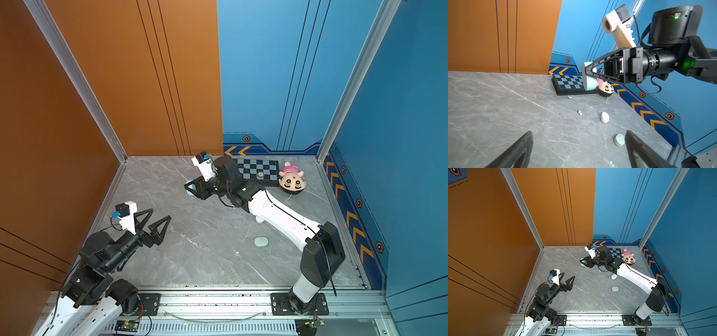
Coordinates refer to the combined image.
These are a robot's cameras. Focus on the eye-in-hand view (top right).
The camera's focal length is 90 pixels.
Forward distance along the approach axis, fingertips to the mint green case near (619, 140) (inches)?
Roughly 8.2 inches.
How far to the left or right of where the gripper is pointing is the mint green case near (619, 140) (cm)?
Around 18.8 centimetres right.
